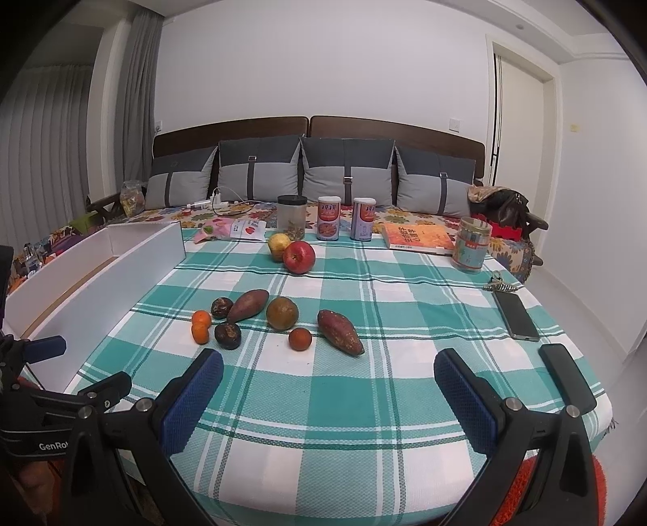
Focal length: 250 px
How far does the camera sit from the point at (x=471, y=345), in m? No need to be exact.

0.34

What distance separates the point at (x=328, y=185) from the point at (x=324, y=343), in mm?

1237

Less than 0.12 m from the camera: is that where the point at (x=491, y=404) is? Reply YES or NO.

YES

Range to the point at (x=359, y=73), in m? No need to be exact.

1.30

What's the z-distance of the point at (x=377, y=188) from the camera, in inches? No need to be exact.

56

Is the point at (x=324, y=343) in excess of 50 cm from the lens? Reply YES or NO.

NO

